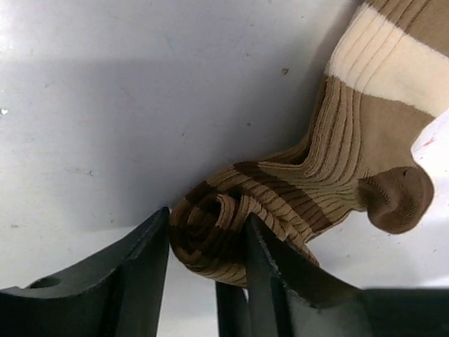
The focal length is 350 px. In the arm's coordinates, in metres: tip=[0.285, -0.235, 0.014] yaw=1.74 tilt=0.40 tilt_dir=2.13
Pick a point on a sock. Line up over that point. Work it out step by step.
Sock: at (431, 20)
Going straight down, the gripper lands at: (206, 218)
Gap right in the image ≈ 0.085 m
Gap up in the image ≈ 0.072 m
Image right, in the arm's axes = (cos(yaw), sin(yaw)) = (cos(1.74), sin(1.74)) = (-0.168, 0.986)
Image up, in the arm's axes = (-sin(yaw), cos(yaw)) = (-0.986, -0.168)
Move = gap right × image right + gap up × image up = 0.085 × (-0.168, 0.986) + 0.072 × (-0.986, -0.168) = (-0.085, 0.072) m
Target = tip + move = (0.285, -0.235) + (-0.085, 0.072) = (0.200, -0.163) m
Distance to move = √((-0.085)² + 0.072²) = 0.111 m
Lined up before moving (within 0.02 m)? 0.111 ≥ 0.02, so no
